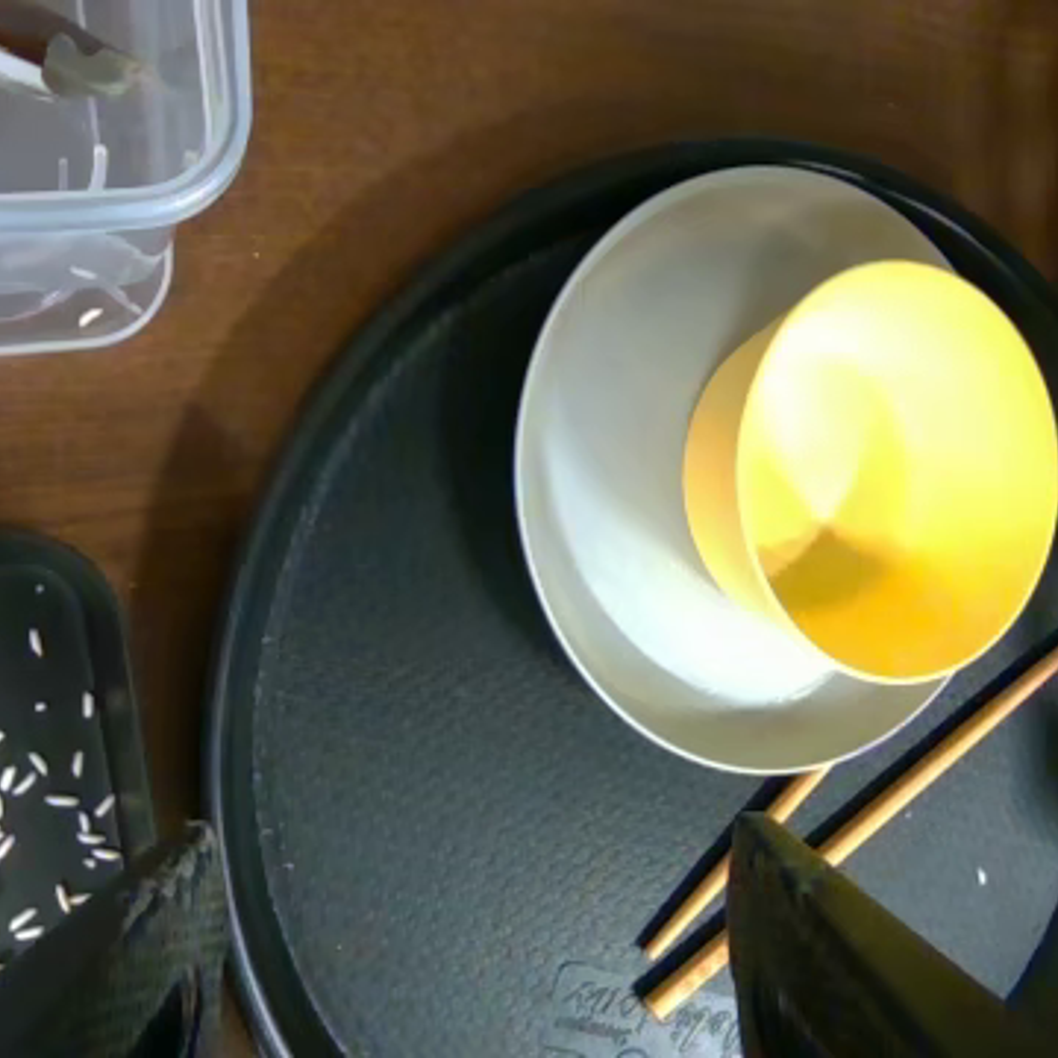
| the yellow bowl camera depth | 0.323 m |
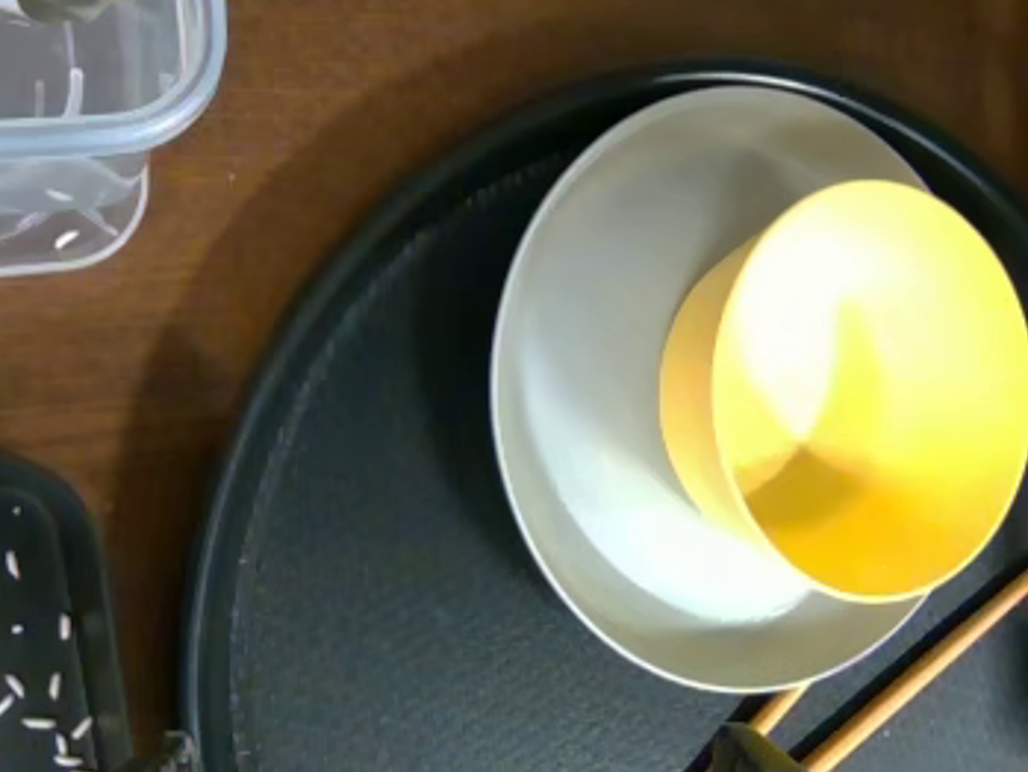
| the yellow bowl camera depth | 0.325 m |
